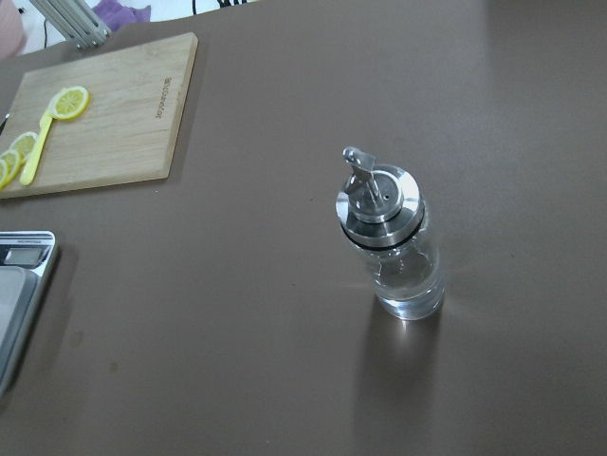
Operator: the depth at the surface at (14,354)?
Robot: about 490 mm
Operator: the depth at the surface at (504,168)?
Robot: about 420 mm
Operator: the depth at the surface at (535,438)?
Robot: about 324 mm
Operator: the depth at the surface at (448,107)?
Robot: about 468 mm
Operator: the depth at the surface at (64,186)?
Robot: about 595 mm
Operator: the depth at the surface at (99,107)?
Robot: about 634 mm
